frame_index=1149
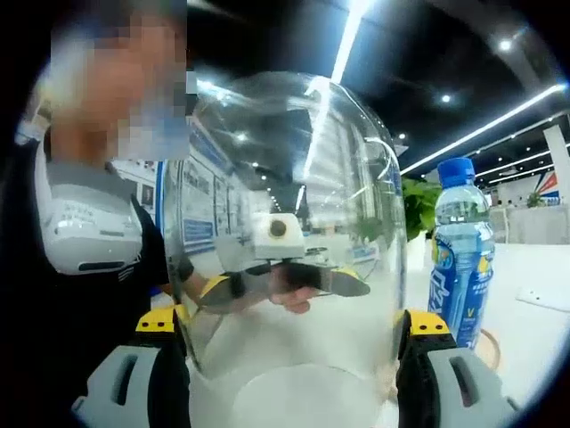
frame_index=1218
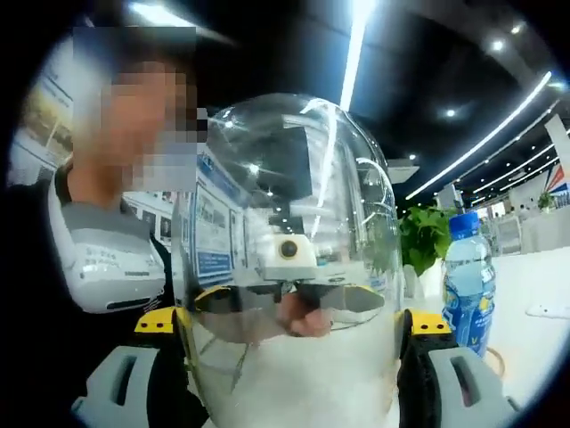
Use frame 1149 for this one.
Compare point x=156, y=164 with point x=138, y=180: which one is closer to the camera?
point x=138, y=180
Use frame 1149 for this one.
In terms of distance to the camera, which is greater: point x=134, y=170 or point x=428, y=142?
point x=428, y=142
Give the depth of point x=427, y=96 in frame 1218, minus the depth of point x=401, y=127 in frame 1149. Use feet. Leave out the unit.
-3.5
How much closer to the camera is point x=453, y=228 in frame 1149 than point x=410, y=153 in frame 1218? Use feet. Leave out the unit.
9.7
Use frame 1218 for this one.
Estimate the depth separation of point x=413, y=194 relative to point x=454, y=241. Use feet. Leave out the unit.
14.5
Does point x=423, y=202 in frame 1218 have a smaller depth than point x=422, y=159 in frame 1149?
No.
